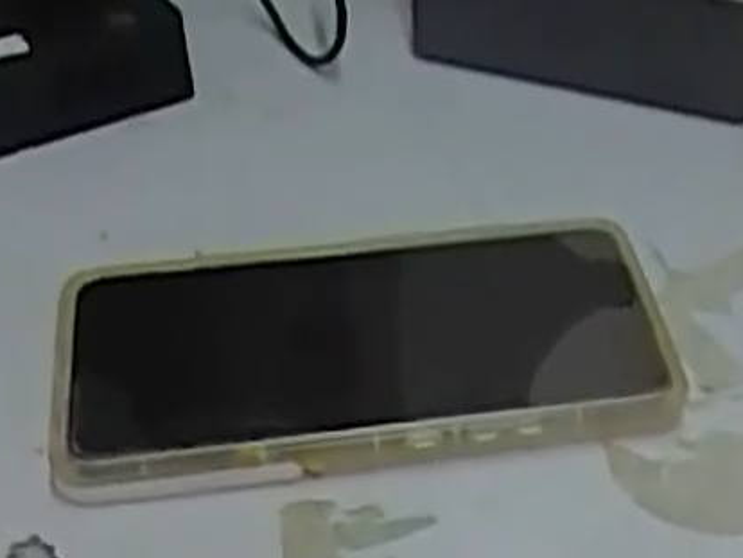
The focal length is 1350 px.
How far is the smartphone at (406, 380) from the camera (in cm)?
38.1
